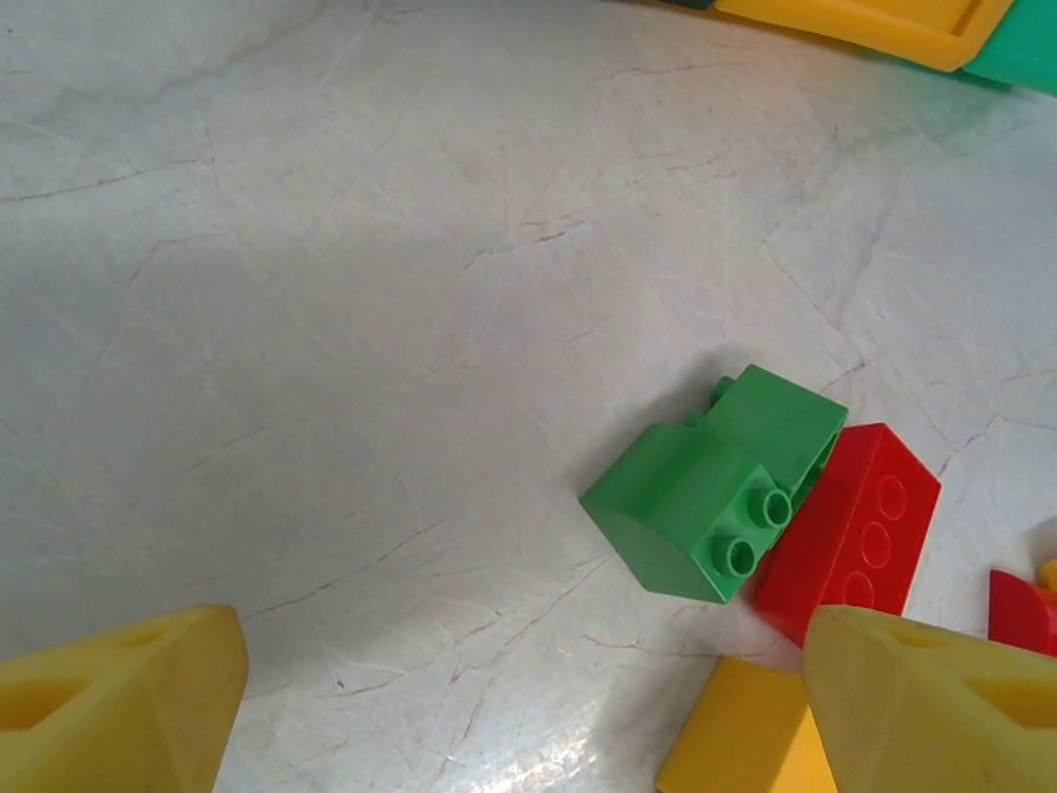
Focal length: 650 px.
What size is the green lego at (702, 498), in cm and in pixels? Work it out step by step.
Actual size ≈ 6.7 cm
Edges: (633, 571), (807, 390)
Apparent size = √((807 - 633)² + (571 - 390)²) = 251 px
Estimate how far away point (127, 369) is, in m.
0.122
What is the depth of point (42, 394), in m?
0.116
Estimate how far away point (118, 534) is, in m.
0.118
